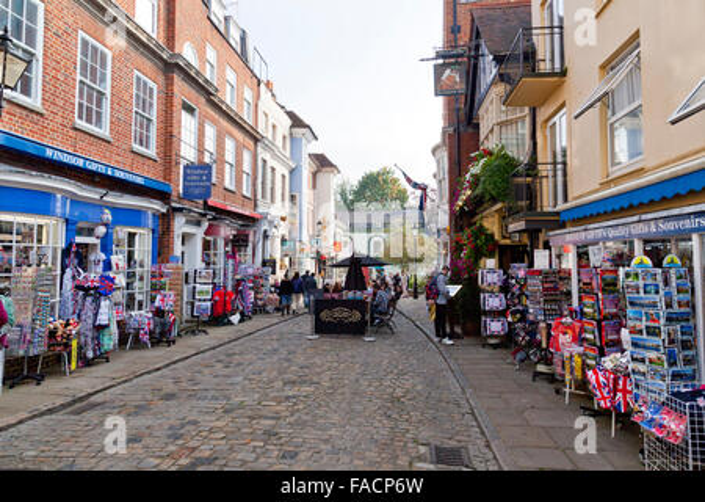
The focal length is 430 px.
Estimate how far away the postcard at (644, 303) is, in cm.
449.2
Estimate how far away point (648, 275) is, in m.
4.436
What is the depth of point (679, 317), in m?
4.371
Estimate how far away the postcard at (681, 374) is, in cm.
430.5
